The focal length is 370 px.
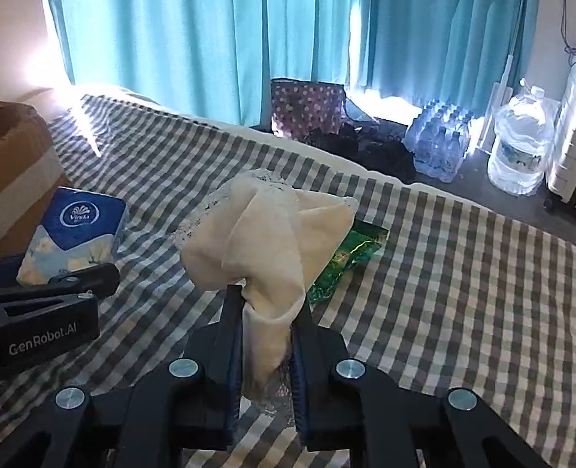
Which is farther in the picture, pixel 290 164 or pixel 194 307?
pixel 290 164

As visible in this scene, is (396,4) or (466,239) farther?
(396,4)

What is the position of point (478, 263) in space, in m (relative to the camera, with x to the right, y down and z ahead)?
(0.173, 0.030, 0.305)

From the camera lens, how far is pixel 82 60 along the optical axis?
715 mm

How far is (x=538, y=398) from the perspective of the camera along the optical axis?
211 millimetres

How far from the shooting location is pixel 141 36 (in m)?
0.841

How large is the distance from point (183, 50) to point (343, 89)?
917 mm

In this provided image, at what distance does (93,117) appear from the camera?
19.58 inches

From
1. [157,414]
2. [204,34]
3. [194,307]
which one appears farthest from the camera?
[204,34]

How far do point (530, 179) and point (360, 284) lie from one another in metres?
1.427

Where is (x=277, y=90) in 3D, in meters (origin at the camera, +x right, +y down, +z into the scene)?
(-0.040, -0.611, 1.493)

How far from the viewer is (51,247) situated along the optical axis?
182 mm

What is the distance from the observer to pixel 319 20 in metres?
1.484

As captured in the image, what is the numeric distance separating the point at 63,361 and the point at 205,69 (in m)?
1.008

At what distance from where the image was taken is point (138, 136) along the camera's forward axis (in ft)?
1.492

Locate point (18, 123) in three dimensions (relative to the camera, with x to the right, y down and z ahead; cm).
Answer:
(-22.7, -8.9, 24.0)

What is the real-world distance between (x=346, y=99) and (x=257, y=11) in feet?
2.309

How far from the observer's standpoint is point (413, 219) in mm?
342

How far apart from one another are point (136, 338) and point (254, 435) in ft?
0.394

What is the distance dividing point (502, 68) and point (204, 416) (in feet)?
6.364

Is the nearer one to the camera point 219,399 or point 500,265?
point 219,399

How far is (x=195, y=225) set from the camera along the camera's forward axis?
0.141 metres

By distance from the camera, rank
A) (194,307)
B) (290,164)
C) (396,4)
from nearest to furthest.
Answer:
(194,307) → (290,164) → (396,4)
